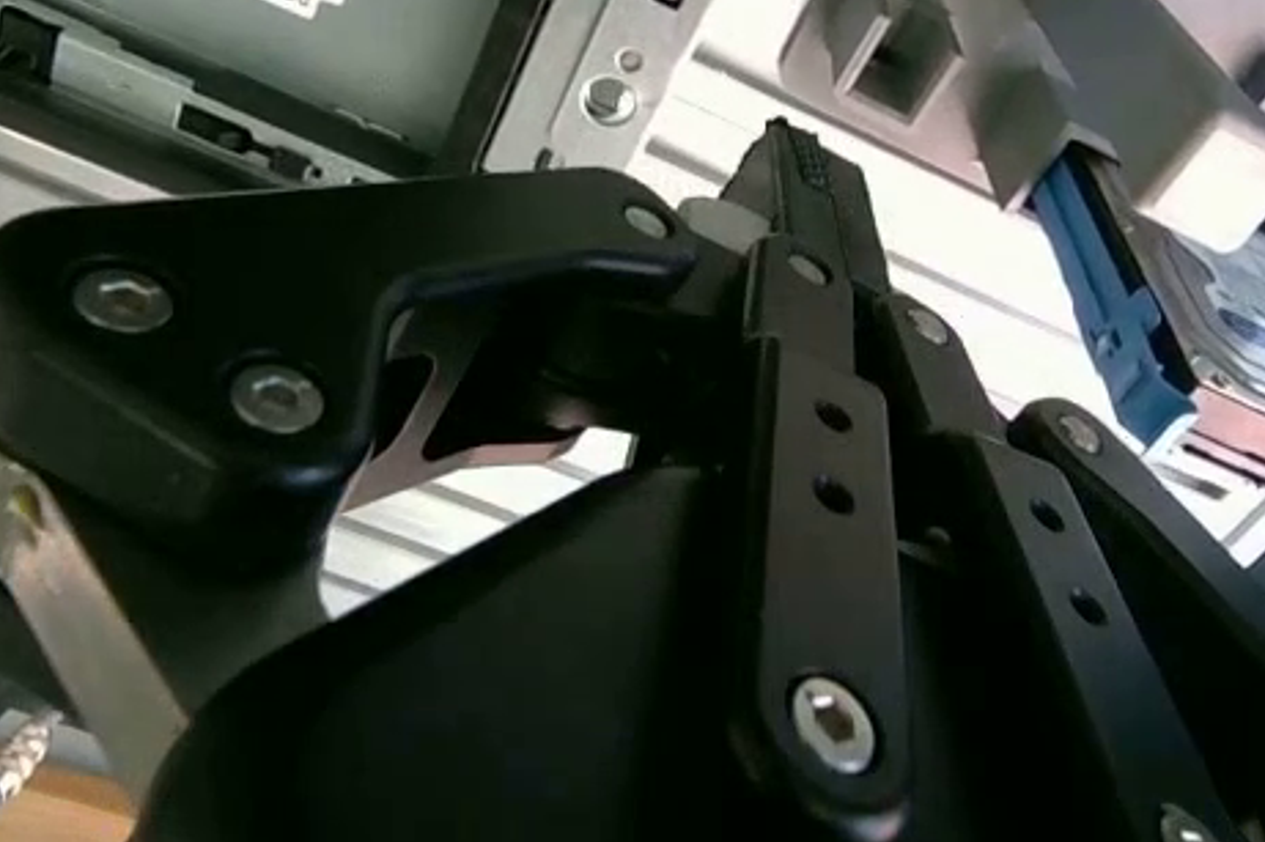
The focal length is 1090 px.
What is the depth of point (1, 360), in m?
0.07
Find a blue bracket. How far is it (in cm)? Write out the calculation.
Pixel: (1115, 314)
Edges: (1076, 316), (1145, 287)
Span in the image = sqrt((1145 - 1076)^2 + (316 - 287)^2) = 75 px
Actual span ≈ 2.0 cm
Distance = focal length * actual span / span in the image = 1090 * 2.0 / 75 = 29.1 cm
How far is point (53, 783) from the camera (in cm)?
82.3
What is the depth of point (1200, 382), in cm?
24.6
